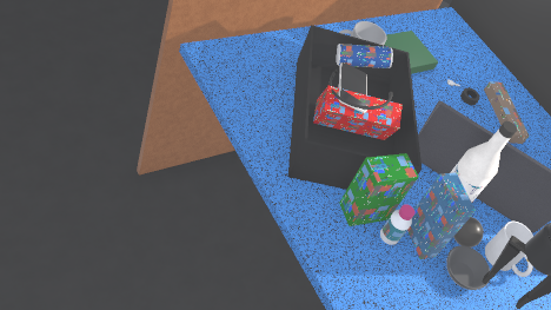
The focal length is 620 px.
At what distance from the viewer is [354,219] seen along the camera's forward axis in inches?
50.66

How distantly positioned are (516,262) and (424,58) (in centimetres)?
63.9

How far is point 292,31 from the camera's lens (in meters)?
1.655

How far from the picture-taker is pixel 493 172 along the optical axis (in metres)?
1.237

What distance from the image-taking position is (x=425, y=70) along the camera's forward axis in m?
1.701

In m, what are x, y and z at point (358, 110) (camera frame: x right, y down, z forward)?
(0.185, -0.099, 1.376)

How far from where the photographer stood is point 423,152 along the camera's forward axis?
4.729 feet

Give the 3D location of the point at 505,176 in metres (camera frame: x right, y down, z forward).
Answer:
(0.508, 0.049, 1.333)

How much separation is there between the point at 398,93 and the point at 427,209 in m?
0.377

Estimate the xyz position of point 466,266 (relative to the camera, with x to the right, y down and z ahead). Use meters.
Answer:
(0.409, 0.241, 1.313)

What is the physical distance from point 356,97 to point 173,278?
781 millimetres

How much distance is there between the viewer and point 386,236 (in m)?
1.290

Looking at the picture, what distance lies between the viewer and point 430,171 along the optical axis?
1.466 metres

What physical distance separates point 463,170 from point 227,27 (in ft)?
2.402

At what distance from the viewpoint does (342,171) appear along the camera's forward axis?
4.323ft

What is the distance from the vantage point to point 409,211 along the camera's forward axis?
48.93 inches
